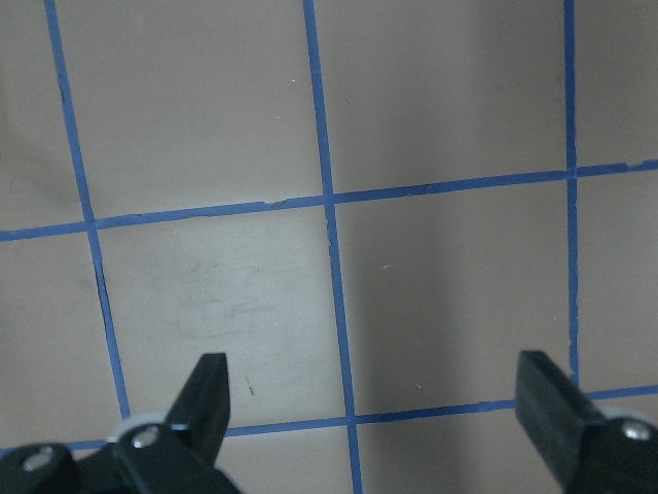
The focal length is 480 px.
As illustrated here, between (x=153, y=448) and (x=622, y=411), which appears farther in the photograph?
(x=622, y=411)

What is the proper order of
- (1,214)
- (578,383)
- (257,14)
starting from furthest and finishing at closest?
(578,383) > (1,214) > (257,14)

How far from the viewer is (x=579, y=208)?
1.569 feet

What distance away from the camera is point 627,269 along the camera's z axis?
19.24 inches

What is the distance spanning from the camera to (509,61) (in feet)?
1.493

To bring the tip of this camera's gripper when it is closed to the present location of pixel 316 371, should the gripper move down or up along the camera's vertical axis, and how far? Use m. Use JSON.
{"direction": "down", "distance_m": 0.093}

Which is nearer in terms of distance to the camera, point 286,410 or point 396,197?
point 396,197

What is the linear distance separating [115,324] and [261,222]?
187mm

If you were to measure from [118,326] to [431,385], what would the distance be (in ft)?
1.089

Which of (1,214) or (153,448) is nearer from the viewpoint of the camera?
(153,448)

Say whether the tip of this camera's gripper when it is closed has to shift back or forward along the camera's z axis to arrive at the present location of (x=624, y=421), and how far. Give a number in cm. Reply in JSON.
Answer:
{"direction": "back", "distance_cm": 5.7}

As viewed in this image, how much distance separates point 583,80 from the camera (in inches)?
18.04

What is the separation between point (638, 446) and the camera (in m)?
0.093

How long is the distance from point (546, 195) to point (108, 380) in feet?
1.605

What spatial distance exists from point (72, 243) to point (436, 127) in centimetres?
38.0

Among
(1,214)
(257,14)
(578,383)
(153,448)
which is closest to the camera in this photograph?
(153,448)

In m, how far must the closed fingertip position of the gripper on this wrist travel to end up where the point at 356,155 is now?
0.335

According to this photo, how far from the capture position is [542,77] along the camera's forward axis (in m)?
0.458

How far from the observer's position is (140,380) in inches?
19.97

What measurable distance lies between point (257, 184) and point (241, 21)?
0.500 feet

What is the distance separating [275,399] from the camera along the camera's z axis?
51.1cm

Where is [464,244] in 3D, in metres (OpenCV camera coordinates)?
(0.127, -0.001, 0.484)

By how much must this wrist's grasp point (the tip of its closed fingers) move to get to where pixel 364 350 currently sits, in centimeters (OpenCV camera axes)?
(1.7, 7.1, 34.3)

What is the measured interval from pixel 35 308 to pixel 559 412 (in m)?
0.527

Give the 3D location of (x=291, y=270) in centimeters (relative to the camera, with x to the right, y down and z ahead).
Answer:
(-4.7, 2.5, 48.8)

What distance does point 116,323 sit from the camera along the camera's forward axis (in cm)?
49.7

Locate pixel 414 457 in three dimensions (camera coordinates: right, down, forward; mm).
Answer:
(84, 231, 523)
